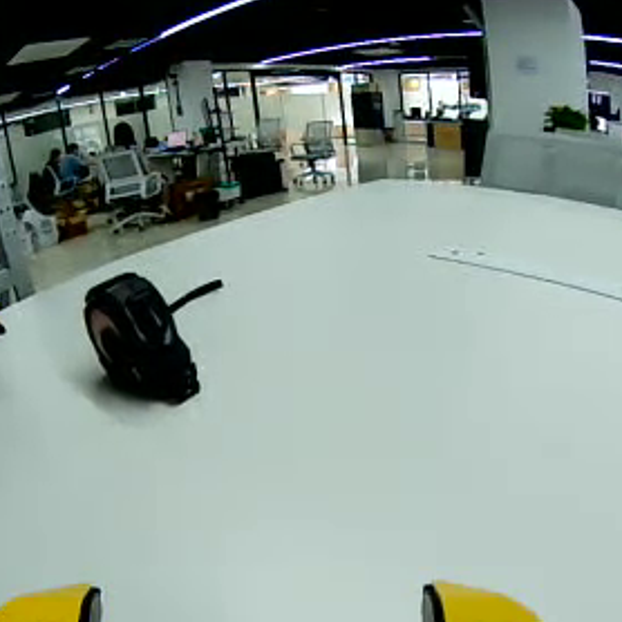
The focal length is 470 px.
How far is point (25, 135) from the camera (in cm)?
476.2
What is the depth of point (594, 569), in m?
0.166
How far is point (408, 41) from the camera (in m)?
4.670
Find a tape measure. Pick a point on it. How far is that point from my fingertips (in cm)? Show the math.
Where the fingertips would meet: at (278, 583), depth: about 12.5 cm
Tape measure: at (142, 336), depth: about 32.6 cm
Forward = object depth - fingertip depth = 32.6 - 12.5 = 20.1 cm
Right of the fingertips: about -9.0 cm
Down from the fingertips: about -8.3 cm
Straight-line distance = sqrt(forward^2 + right^2 + down^2) = sqrt(20.1^2 + (-9.0)^2 + (-8.3)^2) = 23.5 cm
